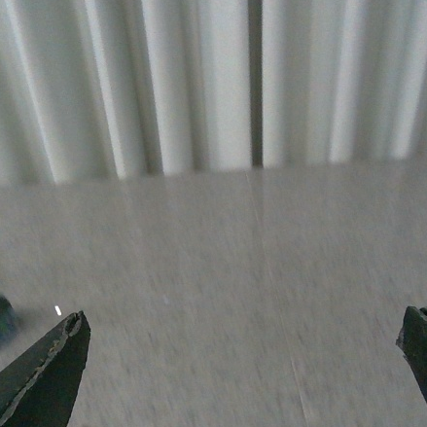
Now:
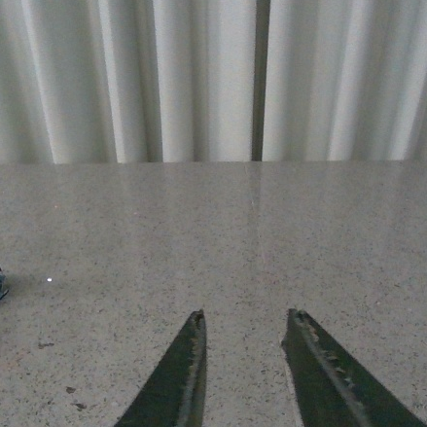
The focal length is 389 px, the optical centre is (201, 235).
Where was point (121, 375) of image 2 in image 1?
[136, 411]
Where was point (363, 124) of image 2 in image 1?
[362, 124]
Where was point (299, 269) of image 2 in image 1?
[307, 285]
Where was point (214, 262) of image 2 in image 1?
[222, 281]
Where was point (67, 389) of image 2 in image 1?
out of view
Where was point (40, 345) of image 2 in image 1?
hidden
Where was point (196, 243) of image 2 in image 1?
[203, 262]
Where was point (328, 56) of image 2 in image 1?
[323, 59]
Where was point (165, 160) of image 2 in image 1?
[166, 174]
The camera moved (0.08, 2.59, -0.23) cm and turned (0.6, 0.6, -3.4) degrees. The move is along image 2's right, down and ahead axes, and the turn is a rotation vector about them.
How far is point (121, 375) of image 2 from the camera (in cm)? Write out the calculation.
Match in image 1: (136, 411)
Lens distortion: small
Corrected for the turn = (136, 411) rotated by (-0.6, -0.6, 3.4) degrees = (121, 412)
Disparity in y = 412 - 375 = 37 px
Pixels from centre = 412 - 235 = 177 px
Depth = (focal length * move down - pixels from centre * move ahead) / disparity = (389 * 2.59 - 177 * (-0.23)) / 37 = (1007.51 - (-40.71)) / 37 = 1048.22 / 37 = 28.3 cm
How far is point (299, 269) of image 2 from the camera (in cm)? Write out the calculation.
Match in image 1: (307, 285)
Lens distortion: small
Corrected for the turn = (307, 285) rotated by (-0.6, -0.6, 3.4) degrees = (300, 295)
Disparity in y = 295 - 269 = 26 px
Pixels from centre = 295 - 235 = 60 px
Depth = (focal length * move down - pixels from centre * move ahead) / disparity = (389 * 2.59 - 60 * (-0.23)) / 26 = (1007.51 - (-13.8)) / 26 = 1021.31 / 26 = 39.3 cm
